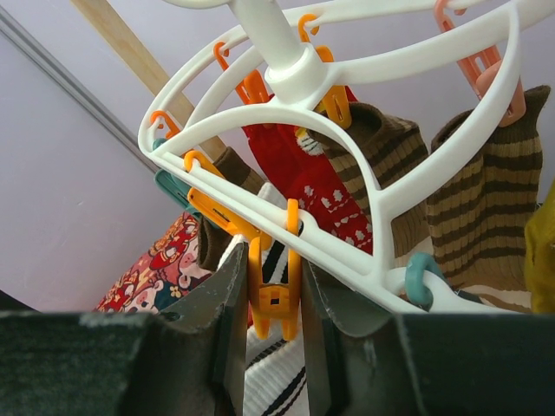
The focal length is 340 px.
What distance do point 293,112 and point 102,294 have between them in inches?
33.00

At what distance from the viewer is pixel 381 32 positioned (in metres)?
0.401

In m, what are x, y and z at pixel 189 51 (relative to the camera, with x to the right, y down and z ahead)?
(-0.148, -0.260, 0.546)

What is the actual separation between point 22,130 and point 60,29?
0.218 metres

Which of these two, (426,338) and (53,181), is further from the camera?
(53,181)

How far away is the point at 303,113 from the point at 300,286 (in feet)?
0.250

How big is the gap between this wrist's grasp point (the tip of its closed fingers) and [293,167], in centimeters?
15.2

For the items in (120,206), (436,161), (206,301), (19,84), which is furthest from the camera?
(120,206)

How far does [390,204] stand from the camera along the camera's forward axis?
0.115 meters

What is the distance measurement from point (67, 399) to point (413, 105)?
518 millimetres

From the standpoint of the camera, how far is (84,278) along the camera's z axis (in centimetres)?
79.1

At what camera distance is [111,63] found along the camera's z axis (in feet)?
2.125

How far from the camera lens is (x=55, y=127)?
733mm

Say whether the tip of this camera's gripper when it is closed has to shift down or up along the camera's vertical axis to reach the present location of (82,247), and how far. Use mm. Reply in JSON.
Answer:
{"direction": "down", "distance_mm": 64}

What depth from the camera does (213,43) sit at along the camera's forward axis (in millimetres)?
252

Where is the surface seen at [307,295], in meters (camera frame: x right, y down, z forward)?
(0.008, 0.026, 0.104)

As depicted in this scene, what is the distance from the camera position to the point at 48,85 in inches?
28.39

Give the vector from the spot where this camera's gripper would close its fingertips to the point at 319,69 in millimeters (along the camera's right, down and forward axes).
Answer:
(19, -84, 4)

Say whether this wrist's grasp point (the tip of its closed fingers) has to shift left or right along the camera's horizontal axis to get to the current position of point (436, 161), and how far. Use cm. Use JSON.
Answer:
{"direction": "right", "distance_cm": 5.5}

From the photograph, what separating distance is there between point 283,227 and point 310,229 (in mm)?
11

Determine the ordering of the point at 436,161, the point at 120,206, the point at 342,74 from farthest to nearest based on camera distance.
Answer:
the point at 120,206
the point at 342,74
the point at 436,161

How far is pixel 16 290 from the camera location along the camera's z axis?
692mm

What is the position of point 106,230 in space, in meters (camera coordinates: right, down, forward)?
(-0.428, 0.047, 0.826)

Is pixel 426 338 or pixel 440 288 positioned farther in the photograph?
pixel 440 288

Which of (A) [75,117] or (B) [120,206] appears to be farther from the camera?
(B) [120,206]

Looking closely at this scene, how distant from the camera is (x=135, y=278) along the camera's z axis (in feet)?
2.181

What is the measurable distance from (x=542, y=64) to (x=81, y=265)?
0.910 meters
